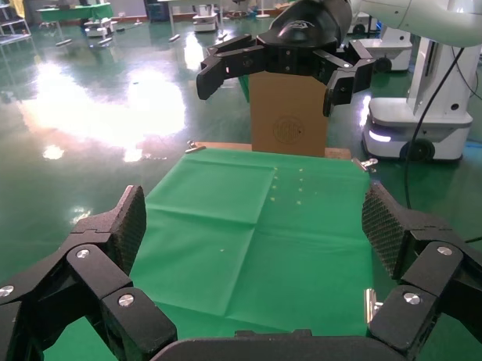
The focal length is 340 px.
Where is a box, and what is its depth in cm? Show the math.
Position in the image: (289, 122)
Endpoints: (250, 111), (324, 116)
Size in the image = √((324 − 250)² + (116 − 111)²) = 74 px
Physical size ≈ 30.9 cm
Distance from the camera = focal length × physical size / size in the image = 340 × 30.9 / 74 = 142.0 cm
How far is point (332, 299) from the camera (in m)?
0.603
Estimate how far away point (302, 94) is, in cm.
137.3
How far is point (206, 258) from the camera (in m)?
0.674
